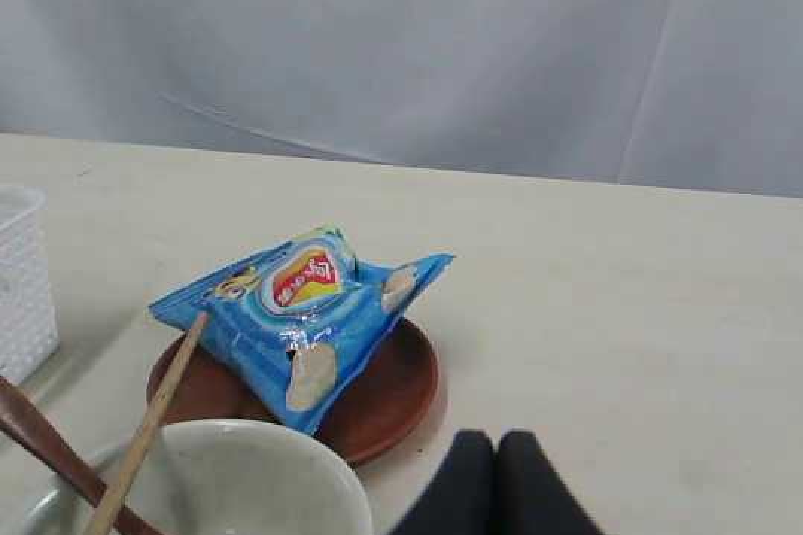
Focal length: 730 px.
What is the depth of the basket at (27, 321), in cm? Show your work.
Physical size ≈ 10.2 cm
Edges: (29, 190), (29, 374)
Apparent size = 374 − 190 = 184 px
Depth = focal length × physical size ÷ apparent size = 730 × 10.2 ÷ 184 = 40.5 cm
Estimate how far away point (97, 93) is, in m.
0.918
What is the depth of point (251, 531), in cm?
31.7
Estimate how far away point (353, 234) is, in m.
0.571
